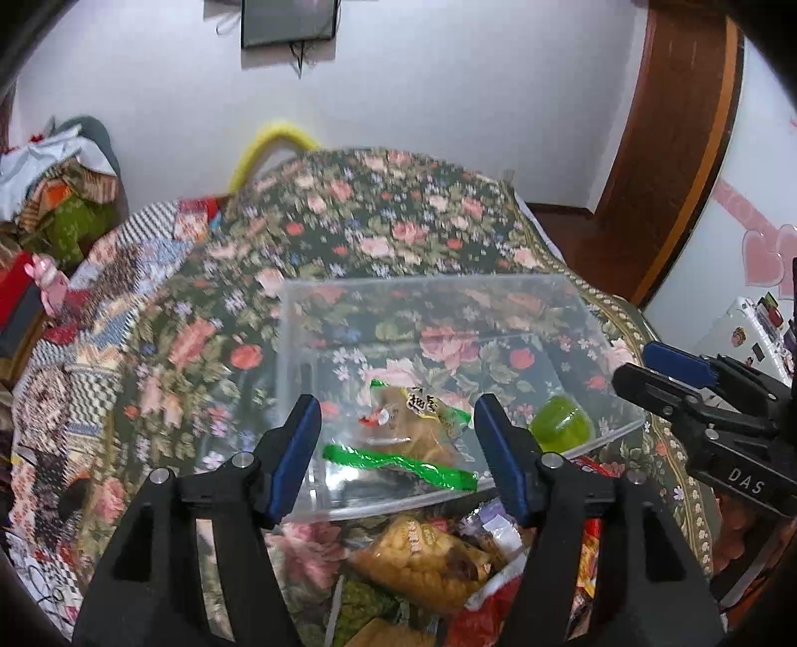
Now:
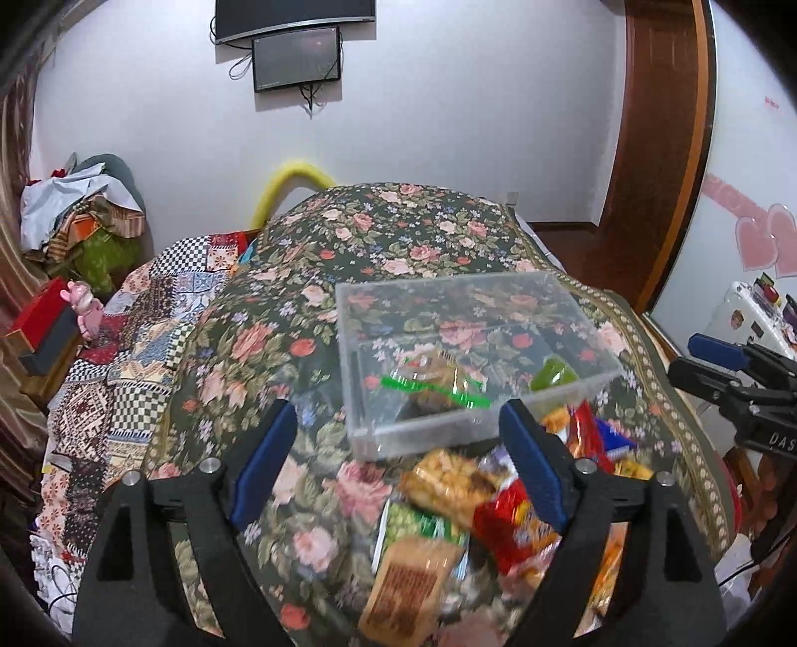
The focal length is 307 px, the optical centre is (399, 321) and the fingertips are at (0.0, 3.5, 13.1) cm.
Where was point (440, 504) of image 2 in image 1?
[406, 588]
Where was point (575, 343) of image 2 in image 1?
[584, 364]
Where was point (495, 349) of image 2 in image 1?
[488, 369]
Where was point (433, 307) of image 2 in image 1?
[414, 303]
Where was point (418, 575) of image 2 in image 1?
out of view
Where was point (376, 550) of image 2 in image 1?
[330, 624]
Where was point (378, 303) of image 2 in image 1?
[347, 296]
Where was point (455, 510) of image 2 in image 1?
[424, 597]
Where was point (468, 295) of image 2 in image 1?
[458, 290]
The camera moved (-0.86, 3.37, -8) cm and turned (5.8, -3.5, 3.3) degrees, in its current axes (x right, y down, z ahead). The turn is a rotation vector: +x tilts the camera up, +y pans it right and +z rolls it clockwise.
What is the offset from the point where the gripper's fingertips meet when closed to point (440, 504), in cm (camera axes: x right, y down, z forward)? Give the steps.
Match in image 1: (406, 588)
Lens distortion: too large to triangulate
Estimated depth ≈ 18.7 cm
Right of the camera ≈ 2.9 cm
Down from the camera ≈ 12.9 cm
From the fingertips = (right, down, depth) − fingertips = (2.9, 12.9, 18.7) − (0.0, 3.5, 13.1) = (2.9, 9.4, 5.6) cm
If I closed now, would that point be between the fingertips? no
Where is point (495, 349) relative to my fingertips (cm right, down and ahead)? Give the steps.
Match in image 1: (488, 369)
Lens distortion: small
With the camera's turn undone = (488, 369) rotated by (-5.8, 3.5, -3.3) degrees = (514, 397)
Parallax in y = 397 − 349 = 48 px
Pixels from centre = 397 − 321 = 76 px
Depth = (focal length × move down − pixels from centre × move ahead) / parallax = (307 × 3.37 − 76 × (-8)) / 48 = (1034.59 − (-608)) / 48 = 1642.59 / 48 = 34.2 cm
Right of the camera ≈ 11.1 cm
Down from the camera ≈ 3.2 cm
From the fingertips = (right, down, depth) − fingertips = (11.1, 3.2, 34.2) − (0.0, 3.5, 13.1) = (11.1, -0.3, 21.1) cm
If I closed now, would that point be between the fingertips? no
